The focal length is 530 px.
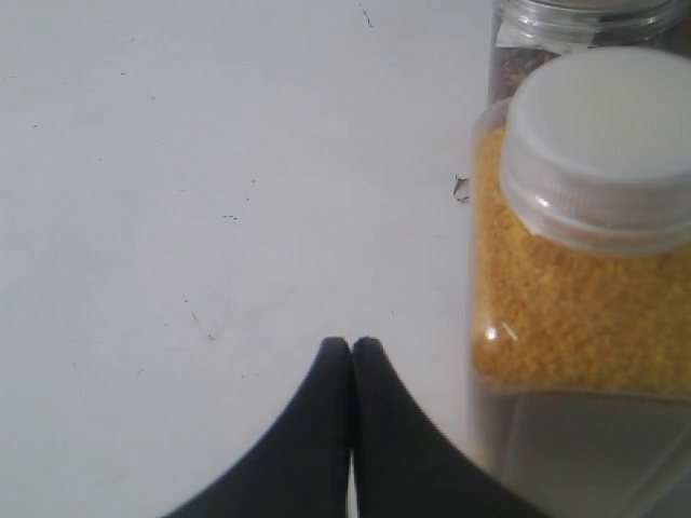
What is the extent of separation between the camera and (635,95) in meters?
0.097

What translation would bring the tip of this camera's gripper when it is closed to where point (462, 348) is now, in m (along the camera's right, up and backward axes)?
(0.052, -0.019, -0.120)

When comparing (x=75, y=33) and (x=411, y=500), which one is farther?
(x=75, y=33)

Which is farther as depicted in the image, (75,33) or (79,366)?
(75,33)

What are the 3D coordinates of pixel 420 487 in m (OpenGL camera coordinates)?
(0.009, -0.031, -0.065)

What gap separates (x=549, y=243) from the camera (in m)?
0.107

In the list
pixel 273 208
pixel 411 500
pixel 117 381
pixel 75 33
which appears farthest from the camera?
pixel 75 33

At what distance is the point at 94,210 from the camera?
1.125 feet

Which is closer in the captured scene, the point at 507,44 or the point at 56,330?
the point at 507,44

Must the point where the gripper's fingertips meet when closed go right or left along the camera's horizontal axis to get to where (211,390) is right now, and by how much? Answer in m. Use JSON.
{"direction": "left", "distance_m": 0.063}

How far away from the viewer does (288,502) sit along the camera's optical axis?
6.1cm

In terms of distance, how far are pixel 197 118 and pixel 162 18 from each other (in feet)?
0.591

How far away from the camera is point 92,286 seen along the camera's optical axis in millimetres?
301

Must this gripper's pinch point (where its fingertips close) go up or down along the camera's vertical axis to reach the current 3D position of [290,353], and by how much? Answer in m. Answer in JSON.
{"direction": "down", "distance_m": 0.024}

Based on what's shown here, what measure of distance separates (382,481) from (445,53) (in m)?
0.372

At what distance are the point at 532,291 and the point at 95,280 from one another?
0.265 m

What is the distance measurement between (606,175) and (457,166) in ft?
0.752

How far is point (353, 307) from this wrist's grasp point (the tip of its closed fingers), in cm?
14.3

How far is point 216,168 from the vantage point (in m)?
0.350

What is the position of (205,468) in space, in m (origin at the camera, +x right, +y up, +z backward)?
(-0.058, -0.098, -0.224)

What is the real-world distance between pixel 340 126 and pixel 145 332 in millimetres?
179

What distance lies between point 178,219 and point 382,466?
0.279 metres

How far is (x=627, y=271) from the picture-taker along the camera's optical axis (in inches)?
4.02

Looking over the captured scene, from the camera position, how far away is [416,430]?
0.262ft

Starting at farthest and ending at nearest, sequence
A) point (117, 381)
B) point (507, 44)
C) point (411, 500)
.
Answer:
point (117, 381) → point (507, 44) → point (411, 500)

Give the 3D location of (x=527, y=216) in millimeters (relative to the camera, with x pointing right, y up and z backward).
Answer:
(36, 4, -105)

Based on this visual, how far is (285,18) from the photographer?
0.470m
